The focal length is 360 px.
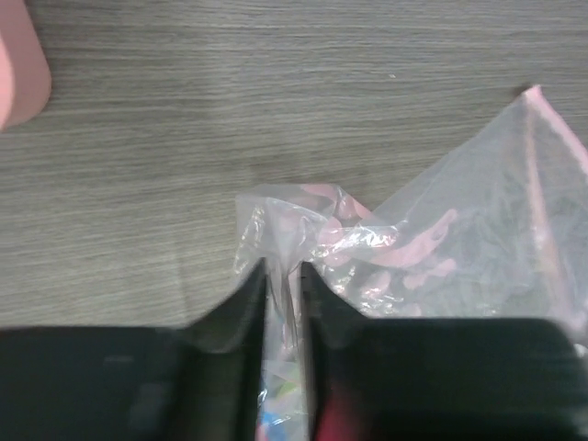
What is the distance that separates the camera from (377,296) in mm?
294

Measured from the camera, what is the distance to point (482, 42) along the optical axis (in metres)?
0.259

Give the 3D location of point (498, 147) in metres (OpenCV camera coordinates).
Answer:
(0.165, -0.061, 0.291)

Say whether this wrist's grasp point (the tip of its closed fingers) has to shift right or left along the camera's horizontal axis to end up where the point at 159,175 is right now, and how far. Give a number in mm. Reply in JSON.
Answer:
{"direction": "left", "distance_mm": 78}

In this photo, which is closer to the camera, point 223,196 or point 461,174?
point 223,196

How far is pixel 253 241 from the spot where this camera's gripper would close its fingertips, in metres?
0.101

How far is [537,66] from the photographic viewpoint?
280mm

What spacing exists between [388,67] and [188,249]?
0.590ft

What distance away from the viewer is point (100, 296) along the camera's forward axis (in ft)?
0.740

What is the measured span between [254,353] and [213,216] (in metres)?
0.163

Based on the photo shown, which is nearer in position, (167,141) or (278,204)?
(167,141)

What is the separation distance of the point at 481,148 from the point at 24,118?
299 millimetres

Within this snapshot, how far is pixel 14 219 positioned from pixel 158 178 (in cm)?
8.0

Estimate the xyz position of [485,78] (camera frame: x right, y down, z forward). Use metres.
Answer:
(0.143, -0.108, 0.268)

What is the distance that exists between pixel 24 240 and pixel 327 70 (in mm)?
207

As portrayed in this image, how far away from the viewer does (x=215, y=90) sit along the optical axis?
21.2cm

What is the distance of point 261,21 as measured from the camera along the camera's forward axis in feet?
0.684

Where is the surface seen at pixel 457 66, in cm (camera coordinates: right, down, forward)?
(11.7, -11.2, 25.8)

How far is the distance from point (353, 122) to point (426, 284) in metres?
0.154

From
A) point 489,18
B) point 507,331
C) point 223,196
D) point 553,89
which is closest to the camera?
point 507,331

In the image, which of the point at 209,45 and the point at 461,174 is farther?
the point at 461,174

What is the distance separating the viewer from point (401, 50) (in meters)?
0.241

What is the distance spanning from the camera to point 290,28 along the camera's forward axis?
0.215 m

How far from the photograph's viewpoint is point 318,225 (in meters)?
0.258

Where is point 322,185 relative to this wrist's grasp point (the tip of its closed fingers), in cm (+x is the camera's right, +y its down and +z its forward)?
(2.3, -4.4, 10.3)

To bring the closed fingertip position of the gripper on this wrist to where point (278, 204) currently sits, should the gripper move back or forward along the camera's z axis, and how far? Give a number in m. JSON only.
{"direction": "forward", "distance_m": 0.095}

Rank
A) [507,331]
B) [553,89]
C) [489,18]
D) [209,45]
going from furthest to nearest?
[553,89] → [489,18] → [209,45] → [507,331]
